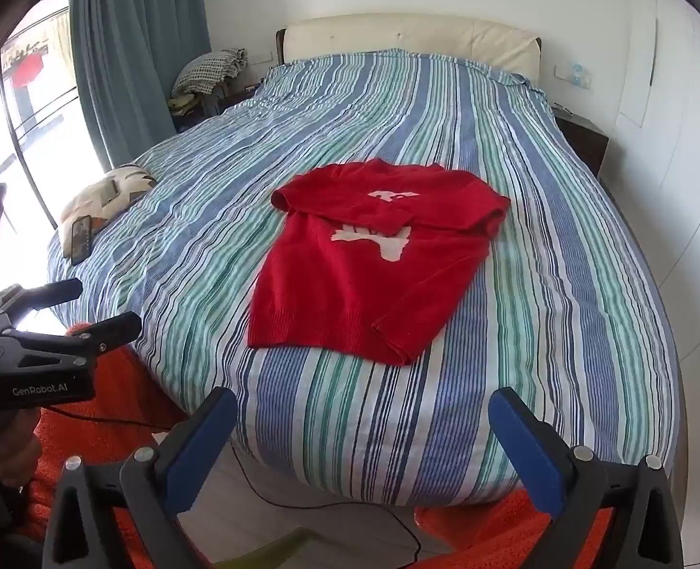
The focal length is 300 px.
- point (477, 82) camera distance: 1.158m.
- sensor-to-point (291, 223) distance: 0.503m.
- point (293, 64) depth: 1.568m.
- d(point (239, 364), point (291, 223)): 0.264m.
